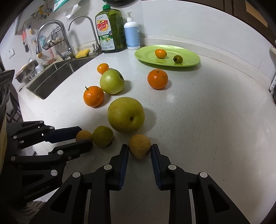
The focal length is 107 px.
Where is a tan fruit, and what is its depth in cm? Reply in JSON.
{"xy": [140, 146], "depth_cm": 11.2}
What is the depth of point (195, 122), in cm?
15.7
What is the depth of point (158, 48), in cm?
35.5
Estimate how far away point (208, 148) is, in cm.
12.8
